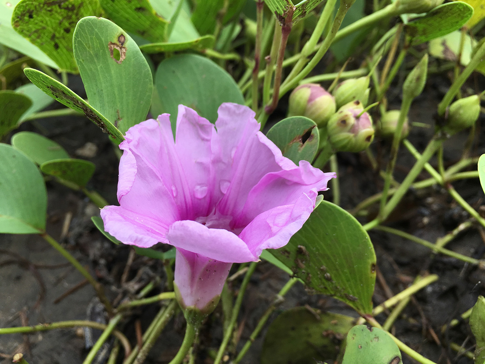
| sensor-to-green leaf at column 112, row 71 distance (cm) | 13.4 |
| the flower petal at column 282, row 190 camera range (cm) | 13.1 |
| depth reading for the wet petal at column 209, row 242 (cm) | 10.6 |
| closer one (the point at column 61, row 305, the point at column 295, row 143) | point at column 295, row 143 |
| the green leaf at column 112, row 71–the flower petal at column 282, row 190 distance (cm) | 5.1 |
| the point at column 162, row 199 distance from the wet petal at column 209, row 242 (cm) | 2.8 |
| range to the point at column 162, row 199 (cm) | 13.0 |
